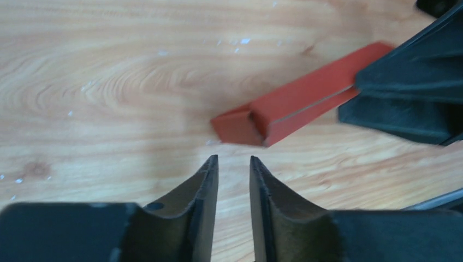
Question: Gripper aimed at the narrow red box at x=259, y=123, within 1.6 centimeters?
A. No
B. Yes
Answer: A

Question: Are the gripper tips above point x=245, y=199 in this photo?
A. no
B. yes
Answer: B

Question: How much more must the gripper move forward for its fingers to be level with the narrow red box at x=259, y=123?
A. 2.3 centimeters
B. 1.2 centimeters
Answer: B

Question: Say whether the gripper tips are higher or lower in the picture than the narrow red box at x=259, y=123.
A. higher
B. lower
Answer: B

